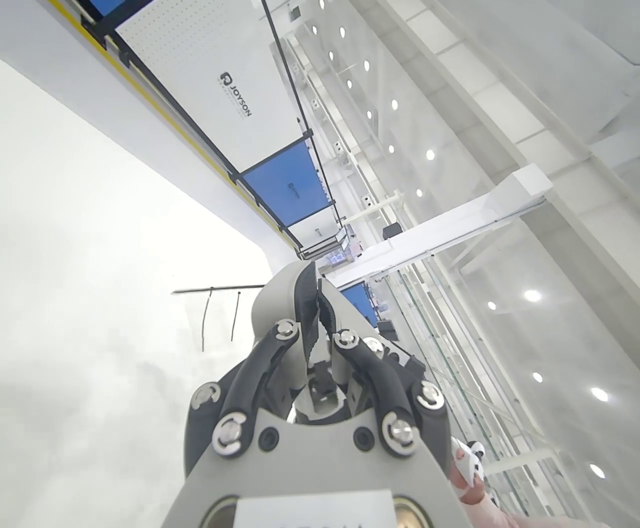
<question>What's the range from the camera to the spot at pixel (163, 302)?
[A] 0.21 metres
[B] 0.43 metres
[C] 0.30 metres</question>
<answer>C</answer>
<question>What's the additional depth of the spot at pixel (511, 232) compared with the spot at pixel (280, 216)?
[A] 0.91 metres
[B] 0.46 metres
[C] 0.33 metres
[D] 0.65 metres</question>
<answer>D</answer>
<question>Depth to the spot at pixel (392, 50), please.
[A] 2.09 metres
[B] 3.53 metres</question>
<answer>B</answer>
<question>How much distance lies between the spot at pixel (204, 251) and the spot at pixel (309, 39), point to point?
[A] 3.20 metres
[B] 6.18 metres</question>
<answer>B</answer>
